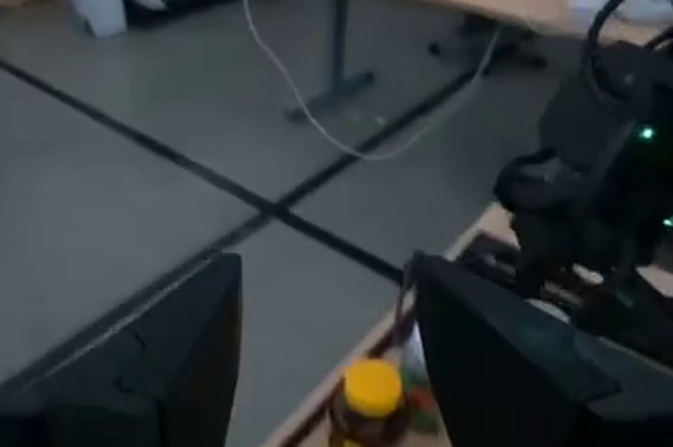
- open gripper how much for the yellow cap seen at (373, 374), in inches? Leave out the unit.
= 2
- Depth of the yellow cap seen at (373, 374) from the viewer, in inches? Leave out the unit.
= 20
